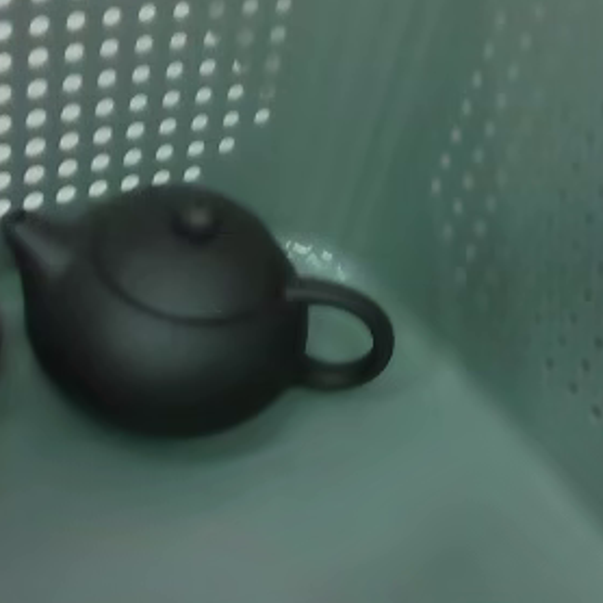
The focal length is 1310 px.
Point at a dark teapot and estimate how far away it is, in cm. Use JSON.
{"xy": [165, 300], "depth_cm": 34.6}
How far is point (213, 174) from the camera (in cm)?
40.7
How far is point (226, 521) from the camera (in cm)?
36.1
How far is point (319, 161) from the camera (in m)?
0.41
